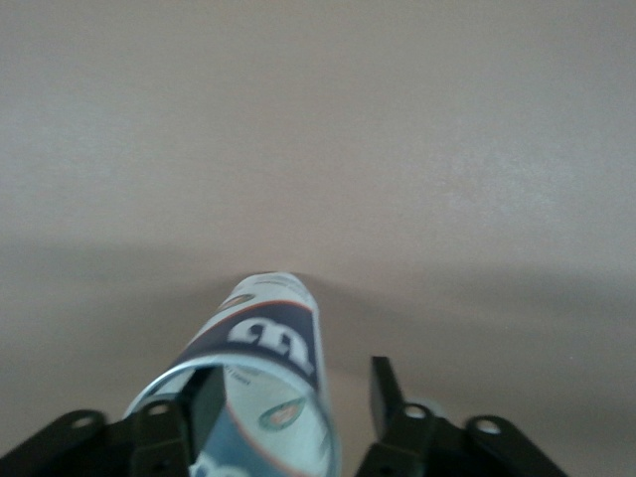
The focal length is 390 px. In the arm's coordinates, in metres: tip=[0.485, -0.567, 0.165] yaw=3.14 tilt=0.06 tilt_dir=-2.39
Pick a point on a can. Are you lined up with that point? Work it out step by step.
Can: at (264, 333)
Where the gripper would land: (301, 304)
Error right in the image ≈ -0.012 m
Error up in the image ≈ 0.025 m (measured in the arm's xy plane; from this camera angle, the point appears below the landing spot)
Image right, in the arm's axes = (cos(yaw), sin(yaw)) = (cos(3.14), sin(3.14)) = (-1.000, 0.002)
Image up, in the arm's axes = (-sin(yaw), cos(yaw)) = (-0.002, -1.000)
Move = error right * image right + error up * image up = -0.012 * (-1.000, 0.002) + 0.025 * (-0.002, -1.000) = (0.012, -0.025) m
Target = tip + move = (0.485, -0.567) + (0.012, -0.025) = (0.497, -0.592) m
Length of the move = sqrt(0.012^2 + (-0.025)^2) = 0.028 m
Lined up (within 0.02 m)? 0.028 >= 0.02, so no
